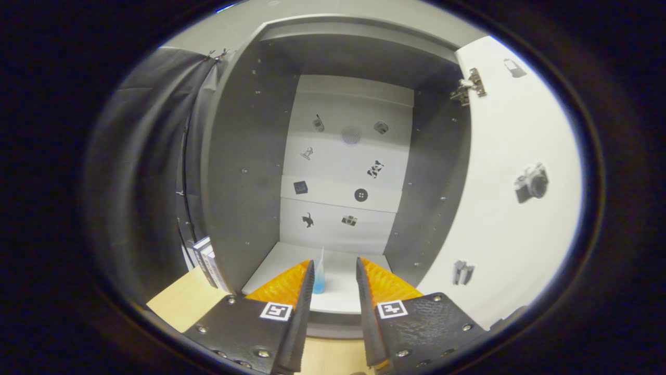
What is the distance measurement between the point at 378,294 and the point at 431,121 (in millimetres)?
380

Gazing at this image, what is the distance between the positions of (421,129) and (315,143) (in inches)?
11.10

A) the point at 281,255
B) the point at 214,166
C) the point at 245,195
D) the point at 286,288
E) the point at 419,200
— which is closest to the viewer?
the point at 286,288

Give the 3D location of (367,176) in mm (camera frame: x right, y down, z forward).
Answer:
(83, -57, 457)

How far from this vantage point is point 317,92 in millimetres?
409

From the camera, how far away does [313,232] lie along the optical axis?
49.1cm

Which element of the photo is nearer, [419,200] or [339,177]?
[419,200]

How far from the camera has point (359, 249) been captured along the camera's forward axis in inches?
19.59

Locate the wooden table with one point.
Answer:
[181, 301]

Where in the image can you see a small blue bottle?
(319,278)

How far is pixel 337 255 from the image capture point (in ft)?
1.512

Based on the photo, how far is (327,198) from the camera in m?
0.470

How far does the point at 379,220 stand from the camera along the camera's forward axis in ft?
1.564

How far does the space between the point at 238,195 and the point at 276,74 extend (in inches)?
11.58

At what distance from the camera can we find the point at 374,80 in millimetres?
394

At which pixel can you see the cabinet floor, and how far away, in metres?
[283, 263], 0.385 metres

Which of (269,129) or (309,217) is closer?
(269,129)

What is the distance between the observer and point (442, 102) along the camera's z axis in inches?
9.54

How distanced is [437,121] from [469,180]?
0.177 m

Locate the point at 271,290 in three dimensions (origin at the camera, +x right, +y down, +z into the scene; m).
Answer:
(-0.042, 0.071, 0.087)

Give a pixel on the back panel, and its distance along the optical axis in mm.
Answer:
(343, 171), 457 mm
